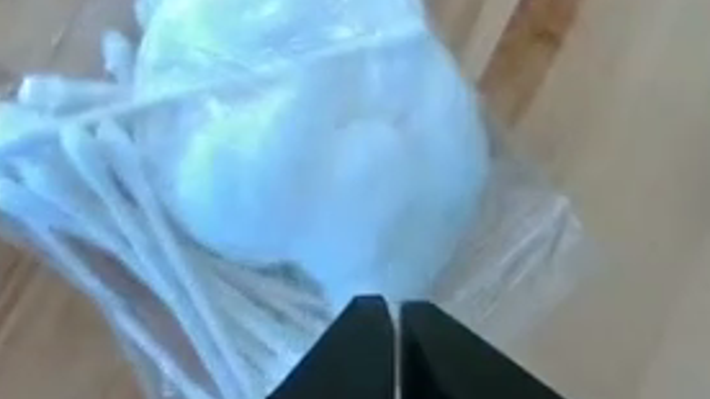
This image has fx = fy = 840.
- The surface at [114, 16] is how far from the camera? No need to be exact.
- 14 centimeters.
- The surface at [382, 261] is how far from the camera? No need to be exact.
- 15 centimeters.
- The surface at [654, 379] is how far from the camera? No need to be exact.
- 23 centimeters.
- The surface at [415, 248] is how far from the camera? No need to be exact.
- 15 centimeters.
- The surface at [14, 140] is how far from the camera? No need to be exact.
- 12 centimeters.
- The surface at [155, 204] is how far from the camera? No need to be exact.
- 13 centimeters.
